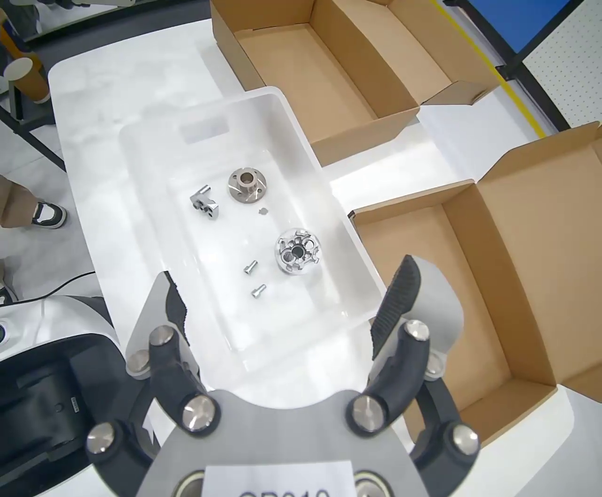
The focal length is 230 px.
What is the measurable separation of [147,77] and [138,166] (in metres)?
0.221

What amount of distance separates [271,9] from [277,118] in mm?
287

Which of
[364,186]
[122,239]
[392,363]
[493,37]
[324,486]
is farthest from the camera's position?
[493,37]

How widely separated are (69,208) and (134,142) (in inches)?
40.00

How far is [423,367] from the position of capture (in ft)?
0.225

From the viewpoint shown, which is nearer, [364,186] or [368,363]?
[368,363]

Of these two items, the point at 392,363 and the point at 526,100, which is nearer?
the point at 392,363

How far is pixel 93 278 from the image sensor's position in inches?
32.69

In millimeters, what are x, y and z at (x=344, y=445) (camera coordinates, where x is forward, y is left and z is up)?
(52, -11, -47)

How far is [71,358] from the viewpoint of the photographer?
52.3cm

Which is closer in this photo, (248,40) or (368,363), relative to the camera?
(368,363)

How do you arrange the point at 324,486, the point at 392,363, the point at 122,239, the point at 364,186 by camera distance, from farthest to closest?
the point at 364,186 → the point at 122,239 → the point at 392,363 → the point at 324,486

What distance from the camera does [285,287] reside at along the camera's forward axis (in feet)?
1.036

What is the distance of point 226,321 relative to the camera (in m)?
0.295

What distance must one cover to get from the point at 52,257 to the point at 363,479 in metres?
1.263

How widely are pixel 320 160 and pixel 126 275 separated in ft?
1.021

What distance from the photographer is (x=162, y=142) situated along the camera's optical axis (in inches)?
10.98

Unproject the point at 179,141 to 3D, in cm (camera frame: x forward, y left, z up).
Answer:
(28.9, 15.4, 13.6)

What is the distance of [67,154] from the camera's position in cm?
31.0

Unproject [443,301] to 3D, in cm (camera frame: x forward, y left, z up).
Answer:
(8.0, -5.2, -2.0)

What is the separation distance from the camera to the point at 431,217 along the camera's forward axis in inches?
14.61

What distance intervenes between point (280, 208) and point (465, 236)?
0.300 meters

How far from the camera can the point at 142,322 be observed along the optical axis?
85 mm
